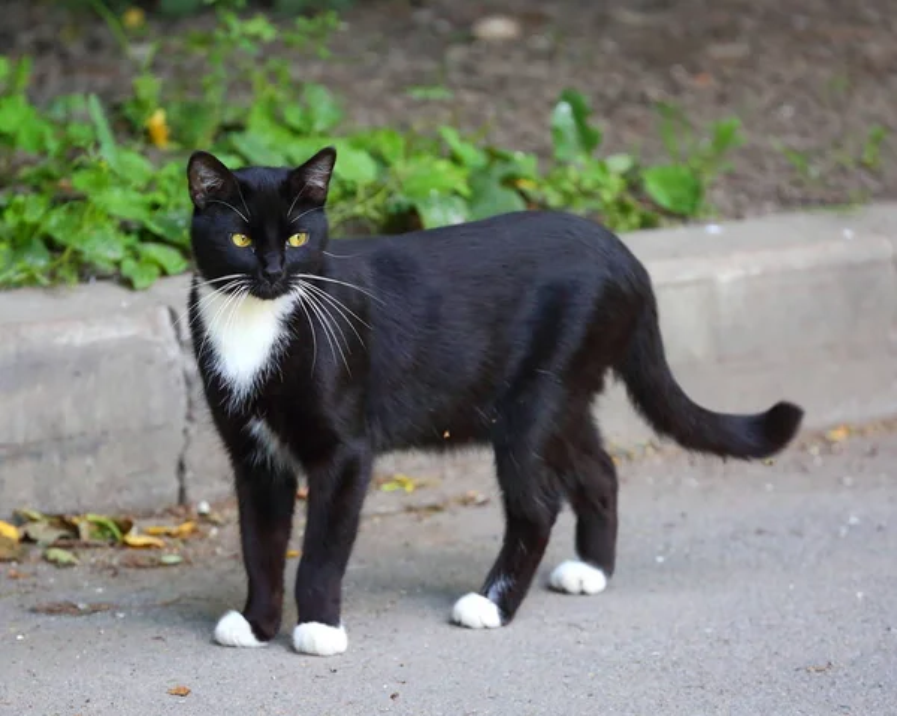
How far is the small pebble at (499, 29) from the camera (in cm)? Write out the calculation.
Edge pixels: (471, 29), (521, 29)
Actual size ≈ 24.8 cm
Size in pixels = 521 - 471 = 50 px
Focal length ≈ 3030 px
Depth = focal length · actual size / size in pixels = 3030 · 24.8 / 50 = 1502.9 cm
